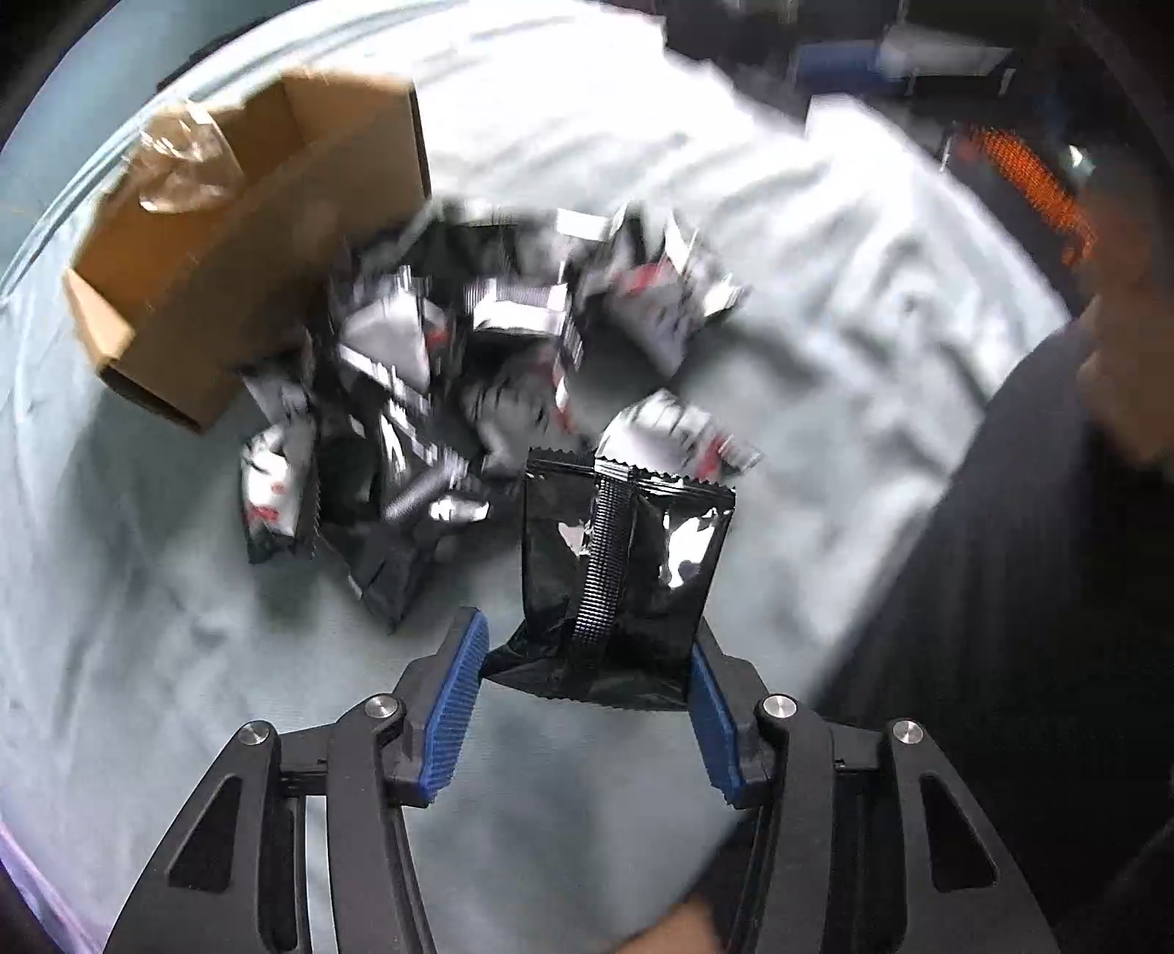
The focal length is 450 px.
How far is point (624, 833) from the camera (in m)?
0.15
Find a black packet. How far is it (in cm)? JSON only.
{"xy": [621, 548], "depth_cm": 9.3}
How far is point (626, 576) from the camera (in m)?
0.09
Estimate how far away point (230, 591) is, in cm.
15.4
